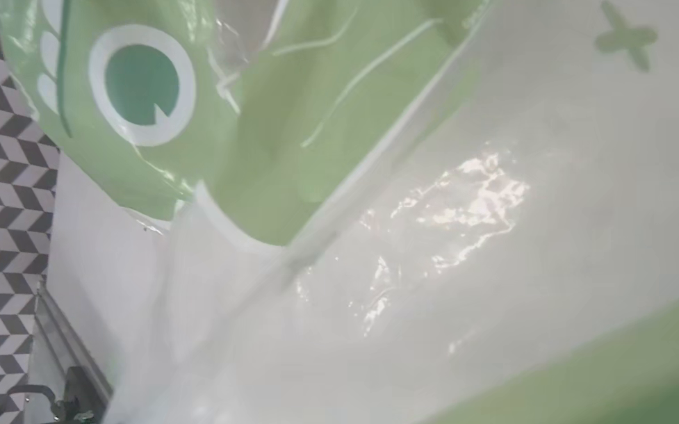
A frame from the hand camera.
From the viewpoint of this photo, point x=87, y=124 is 154 mm away.
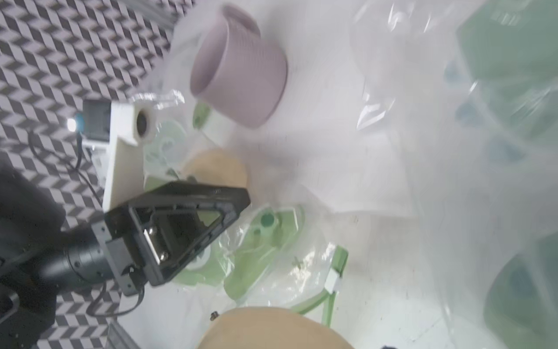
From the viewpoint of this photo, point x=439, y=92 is 224 mm away.
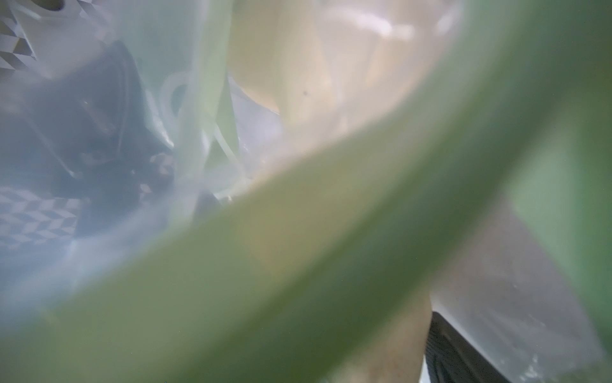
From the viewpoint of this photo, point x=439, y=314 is 84 mm away.
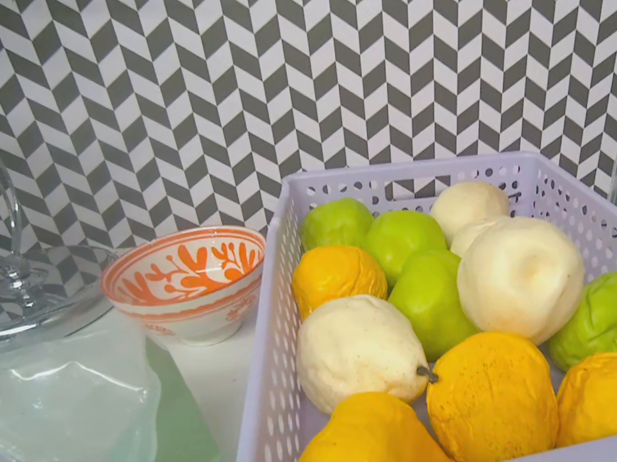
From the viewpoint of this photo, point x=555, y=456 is 146 mm away.
